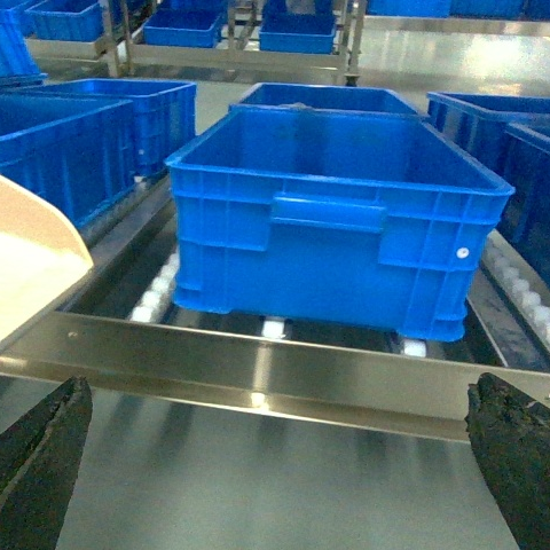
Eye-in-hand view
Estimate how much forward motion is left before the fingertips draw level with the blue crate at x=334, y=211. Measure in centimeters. About 31.8 centimetres
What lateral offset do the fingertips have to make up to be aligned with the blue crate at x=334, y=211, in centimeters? Right: 7.7 centimetres
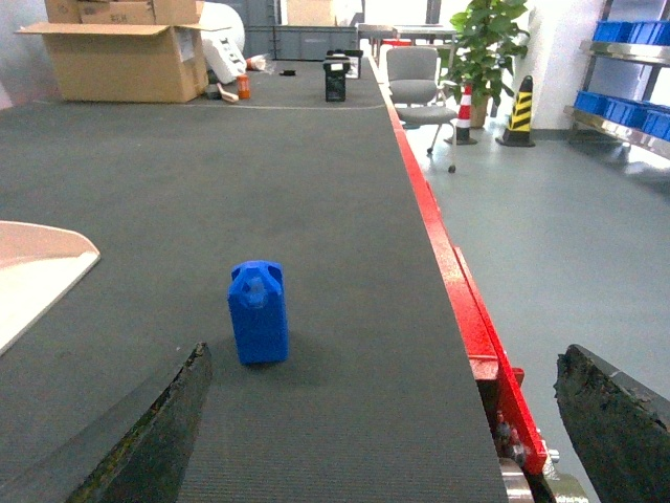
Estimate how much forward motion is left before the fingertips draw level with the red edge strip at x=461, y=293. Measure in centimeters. About 34.4 centimetres
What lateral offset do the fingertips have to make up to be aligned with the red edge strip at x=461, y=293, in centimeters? Right: 12.9 centimetres
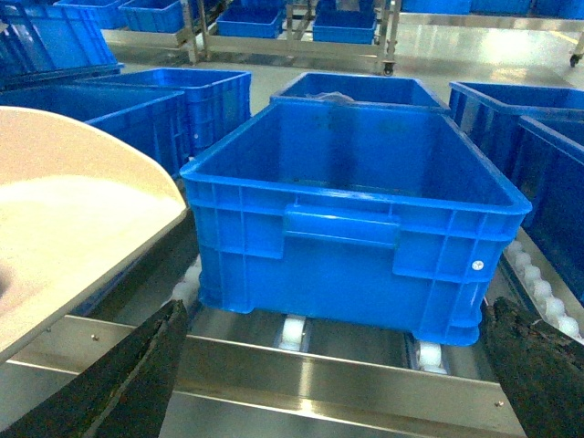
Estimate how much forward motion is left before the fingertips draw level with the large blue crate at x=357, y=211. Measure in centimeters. About 21.6 centimetres
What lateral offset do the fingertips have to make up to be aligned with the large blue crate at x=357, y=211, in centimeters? Right: 4.0 centimetres
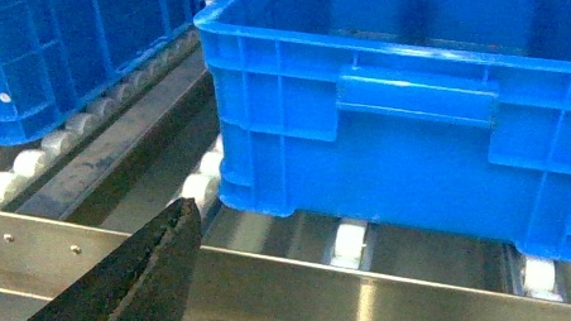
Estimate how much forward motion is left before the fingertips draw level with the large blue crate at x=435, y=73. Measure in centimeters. About 21.6 centimetres
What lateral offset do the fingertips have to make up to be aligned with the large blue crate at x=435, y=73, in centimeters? Right: 3.9 centimetres
